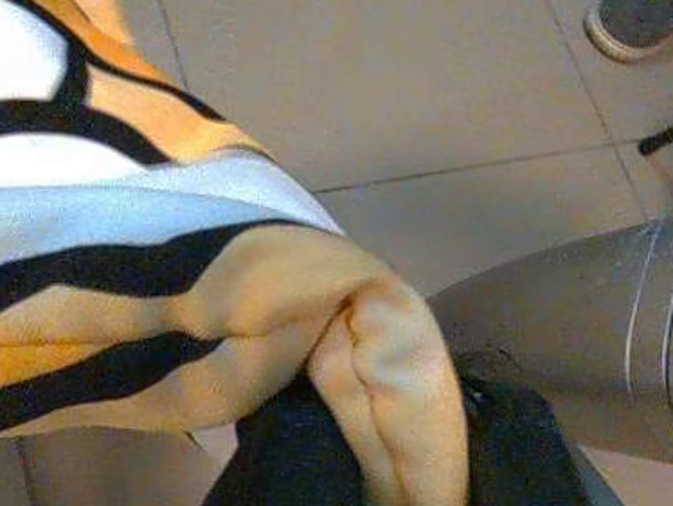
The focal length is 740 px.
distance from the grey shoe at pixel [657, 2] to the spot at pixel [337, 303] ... 1165 millimetres
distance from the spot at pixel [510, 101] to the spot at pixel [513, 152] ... 72 millimetres
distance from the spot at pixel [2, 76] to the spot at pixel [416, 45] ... 859 millimetres
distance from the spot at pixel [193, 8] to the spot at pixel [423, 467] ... 867 millimetres
